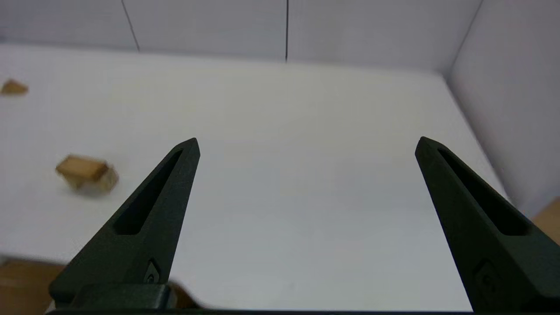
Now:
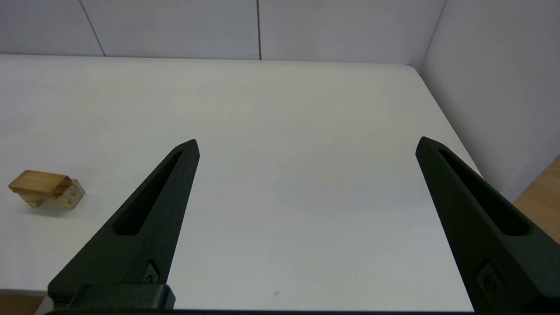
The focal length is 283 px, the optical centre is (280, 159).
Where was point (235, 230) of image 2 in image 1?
[255, 224]
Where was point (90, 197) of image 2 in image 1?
[124, 182]
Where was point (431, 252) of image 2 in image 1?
[443, 259]
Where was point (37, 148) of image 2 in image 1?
[78, 135]
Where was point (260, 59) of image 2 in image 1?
[286, 59]
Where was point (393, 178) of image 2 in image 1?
[411, 184]
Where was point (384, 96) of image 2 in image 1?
[408, 101]
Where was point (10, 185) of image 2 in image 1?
[57, 168]
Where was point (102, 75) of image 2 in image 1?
[136, 69]
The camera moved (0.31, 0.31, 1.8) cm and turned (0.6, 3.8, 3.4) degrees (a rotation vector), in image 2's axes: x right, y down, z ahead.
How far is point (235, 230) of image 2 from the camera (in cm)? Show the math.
Same point in image 1: (255, 224)
Lens distortion: small
Without the rotation = (255, 224) rotated by (-0.6, -3.8, -3.4) degrees = (240, 230)
Parallax in x = 240 − 235 = 5 px, too small to triangulate
Estimated depth ≈ 34.8 cm
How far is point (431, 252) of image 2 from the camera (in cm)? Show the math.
Same point in image 1: (443, 259)
Lens distortion: small
Without the rotation = (443, 259) rotated by (-0.6, -3.8, -3.4) degrees = (425, 250)
Parallax in x = 425 − 431 = -6 px, too small to triangulate
Estimated depth ≈ 32.6 cm
